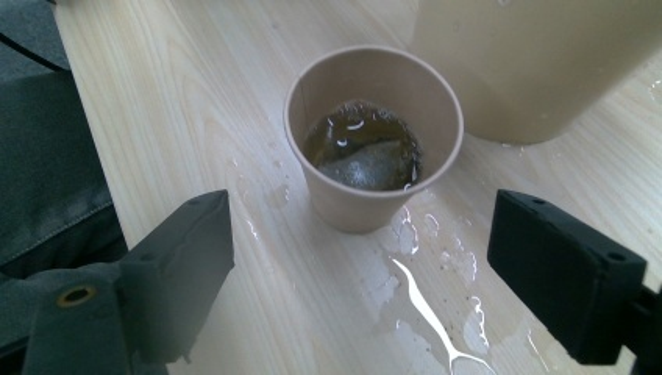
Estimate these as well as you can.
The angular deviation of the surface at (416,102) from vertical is 6 deg.
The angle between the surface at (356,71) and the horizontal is 83 deg.
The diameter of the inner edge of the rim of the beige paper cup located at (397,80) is 70 mm.
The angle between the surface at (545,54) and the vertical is 4 deg.
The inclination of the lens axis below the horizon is 66 deg.
